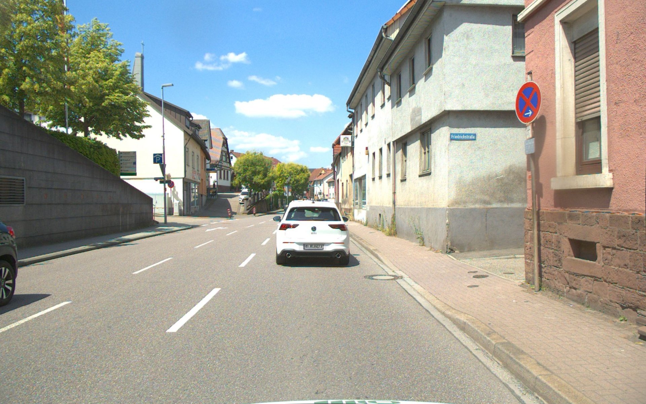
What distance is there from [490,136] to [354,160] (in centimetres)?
2215

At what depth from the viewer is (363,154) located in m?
30.5

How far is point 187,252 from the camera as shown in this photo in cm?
1542

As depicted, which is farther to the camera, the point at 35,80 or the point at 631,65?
the point at 35,80

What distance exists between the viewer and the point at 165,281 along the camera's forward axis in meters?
9.94

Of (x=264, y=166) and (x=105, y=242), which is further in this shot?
(x=264, y=166)

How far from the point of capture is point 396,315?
730cm

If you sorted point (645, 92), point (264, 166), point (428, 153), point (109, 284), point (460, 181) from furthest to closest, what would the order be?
point (264, 166) > point (428, 153) > point (460, 181) > point (109, 284) > point (645, 92)

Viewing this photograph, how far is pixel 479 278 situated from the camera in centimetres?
991

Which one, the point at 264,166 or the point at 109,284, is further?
the point at 264,166

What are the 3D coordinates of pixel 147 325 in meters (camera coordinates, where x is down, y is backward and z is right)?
(1.47, -6.58, -2.19)

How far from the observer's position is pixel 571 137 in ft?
24.3

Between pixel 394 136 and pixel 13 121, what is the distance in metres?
12.3

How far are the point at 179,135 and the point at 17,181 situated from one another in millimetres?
30711

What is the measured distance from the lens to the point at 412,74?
1705 cm

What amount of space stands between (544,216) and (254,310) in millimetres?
4392

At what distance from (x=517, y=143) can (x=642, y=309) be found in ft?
26.9

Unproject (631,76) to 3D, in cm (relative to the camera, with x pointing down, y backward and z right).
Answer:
(-126, -589, 329)

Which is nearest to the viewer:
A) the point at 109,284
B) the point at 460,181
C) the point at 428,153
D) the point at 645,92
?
the point at 645,92

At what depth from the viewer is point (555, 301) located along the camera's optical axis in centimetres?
723

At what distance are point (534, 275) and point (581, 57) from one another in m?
3.09

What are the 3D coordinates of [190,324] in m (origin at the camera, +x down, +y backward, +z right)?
(1.47, -6.65, -1.69)

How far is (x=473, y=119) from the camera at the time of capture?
13.3 m
